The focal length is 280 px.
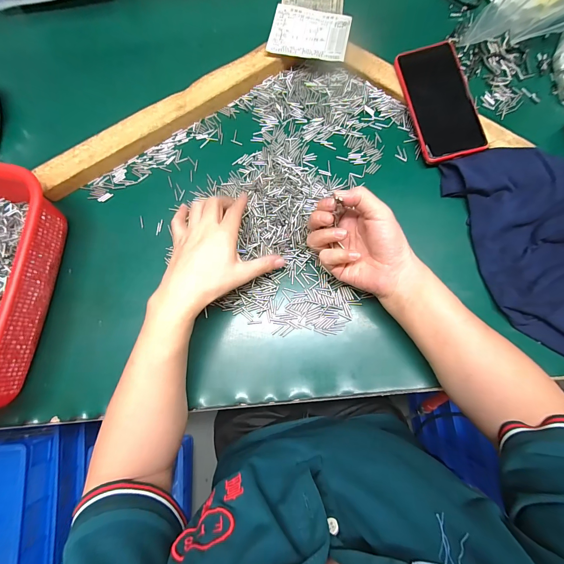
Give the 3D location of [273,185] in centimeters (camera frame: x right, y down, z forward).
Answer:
(-1.1, -12.5, 36.8)

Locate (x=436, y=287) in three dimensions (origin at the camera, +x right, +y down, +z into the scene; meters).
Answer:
(0.151, 0.005, 0.277)

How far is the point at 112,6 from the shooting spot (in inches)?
18.12

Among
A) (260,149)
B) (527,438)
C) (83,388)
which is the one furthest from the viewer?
(260,149)

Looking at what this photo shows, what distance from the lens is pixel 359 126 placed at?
39.5 centimetres

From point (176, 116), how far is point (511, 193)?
0.435 meters

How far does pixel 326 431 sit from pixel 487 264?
269 millimetres

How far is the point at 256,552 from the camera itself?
191 millimetres

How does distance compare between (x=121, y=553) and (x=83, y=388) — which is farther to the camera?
(x=83, y=388)

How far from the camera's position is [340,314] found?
33.9 centimetres

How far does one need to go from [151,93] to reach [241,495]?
56.3 cm

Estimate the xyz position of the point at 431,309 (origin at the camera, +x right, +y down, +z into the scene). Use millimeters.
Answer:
(145, 27, 275)

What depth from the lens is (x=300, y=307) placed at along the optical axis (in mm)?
343

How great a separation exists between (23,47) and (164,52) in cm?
23.5

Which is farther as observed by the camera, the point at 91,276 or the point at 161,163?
the point at 161,163

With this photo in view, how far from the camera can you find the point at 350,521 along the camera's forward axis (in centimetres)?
20.0

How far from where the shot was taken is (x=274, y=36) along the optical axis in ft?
1.314

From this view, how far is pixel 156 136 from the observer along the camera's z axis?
393 millimetres

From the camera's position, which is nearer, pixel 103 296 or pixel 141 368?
pixel 141 368

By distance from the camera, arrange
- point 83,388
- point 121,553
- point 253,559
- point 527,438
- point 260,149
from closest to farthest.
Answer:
point 253,559, point 121,553, point 527,438, point 83,388, point 260,149

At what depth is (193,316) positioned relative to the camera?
0.910ft

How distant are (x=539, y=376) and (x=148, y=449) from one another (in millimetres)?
373

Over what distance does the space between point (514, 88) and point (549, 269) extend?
26.5 cm
